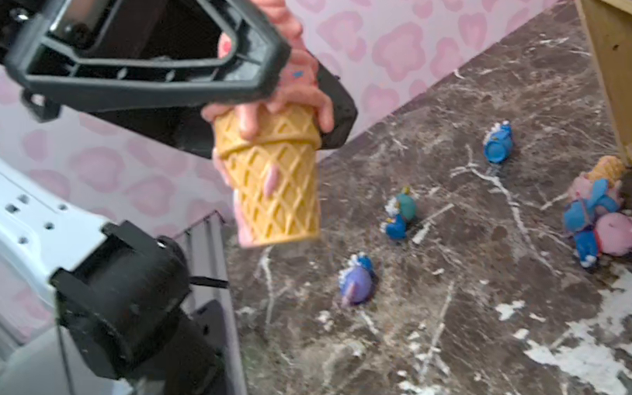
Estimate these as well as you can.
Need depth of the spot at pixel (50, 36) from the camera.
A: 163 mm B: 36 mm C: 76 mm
A: 163 mm

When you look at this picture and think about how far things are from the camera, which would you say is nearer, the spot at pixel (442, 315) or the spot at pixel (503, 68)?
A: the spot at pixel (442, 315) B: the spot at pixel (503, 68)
A: the spot at pixel (442, 315)

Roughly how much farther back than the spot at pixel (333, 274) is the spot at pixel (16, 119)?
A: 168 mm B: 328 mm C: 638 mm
A: 168 mm

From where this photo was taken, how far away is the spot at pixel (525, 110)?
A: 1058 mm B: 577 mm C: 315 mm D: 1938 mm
B: 577 mm

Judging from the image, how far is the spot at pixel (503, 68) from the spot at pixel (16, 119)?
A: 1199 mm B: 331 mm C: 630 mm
C: 630 mm

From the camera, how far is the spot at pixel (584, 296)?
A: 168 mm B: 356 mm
B: 356 mm

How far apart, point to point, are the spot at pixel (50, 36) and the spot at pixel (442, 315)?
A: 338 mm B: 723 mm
A: 338 mm

